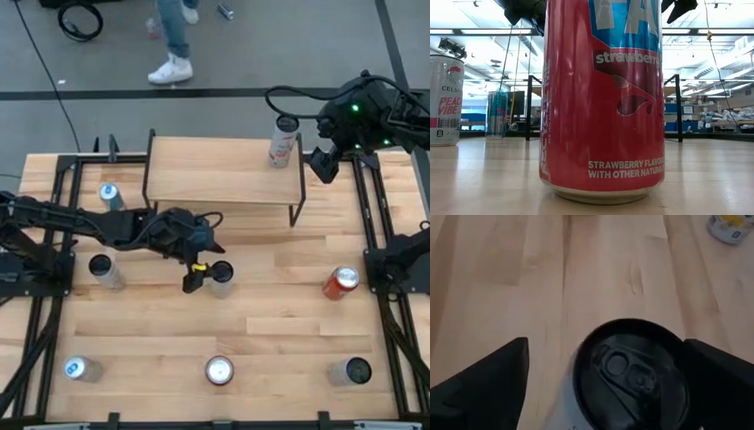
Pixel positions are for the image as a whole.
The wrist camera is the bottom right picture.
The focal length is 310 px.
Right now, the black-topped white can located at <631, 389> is 0.018 m from the gripper tips.
